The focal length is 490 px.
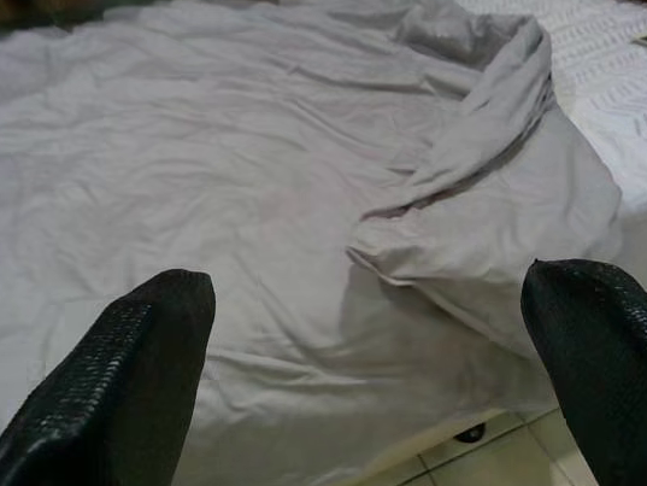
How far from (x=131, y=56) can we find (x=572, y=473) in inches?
40.43

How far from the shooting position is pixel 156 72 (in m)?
0.844

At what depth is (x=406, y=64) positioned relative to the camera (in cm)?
77.2

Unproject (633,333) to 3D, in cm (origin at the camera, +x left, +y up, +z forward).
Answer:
(-4.3, -1.3, 6.6)

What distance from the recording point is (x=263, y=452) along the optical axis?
1.437 ft

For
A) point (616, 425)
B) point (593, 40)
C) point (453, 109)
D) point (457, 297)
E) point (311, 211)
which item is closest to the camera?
point (616, 425)

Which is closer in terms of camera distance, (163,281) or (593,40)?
(163,281)

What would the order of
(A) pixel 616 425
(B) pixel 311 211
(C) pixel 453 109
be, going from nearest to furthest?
(A) pixel 616 425 < (B) pixel 311 211 < (C) pixel 453 109

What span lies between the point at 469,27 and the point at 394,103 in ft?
0.630

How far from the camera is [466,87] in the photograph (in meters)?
0.670

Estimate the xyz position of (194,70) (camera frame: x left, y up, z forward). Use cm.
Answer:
(22.0, 29.5, 83.9)

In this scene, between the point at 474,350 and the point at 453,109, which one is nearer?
the point at 474,350

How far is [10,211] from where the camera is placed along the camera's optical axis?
58.1 centimetres

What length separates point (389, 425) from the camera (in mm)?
494

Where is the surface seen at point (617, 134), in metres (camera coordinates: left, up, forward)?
(-0.376, 0.139, 0.607)

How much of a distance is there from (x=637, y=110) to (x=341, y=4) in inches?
24.75

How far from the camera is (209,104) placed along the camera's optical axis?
75.0cm

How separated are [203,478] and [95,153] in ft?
1.478

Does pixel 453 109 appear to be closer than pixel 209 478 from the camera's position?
No

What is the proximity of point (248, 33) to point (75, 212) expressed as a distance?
1.797 ft

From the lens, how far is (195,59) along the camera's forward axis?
870mm

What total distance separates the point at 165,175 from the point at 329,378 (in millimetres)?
335

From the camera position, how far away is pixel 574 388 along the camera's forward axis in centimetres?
8.1
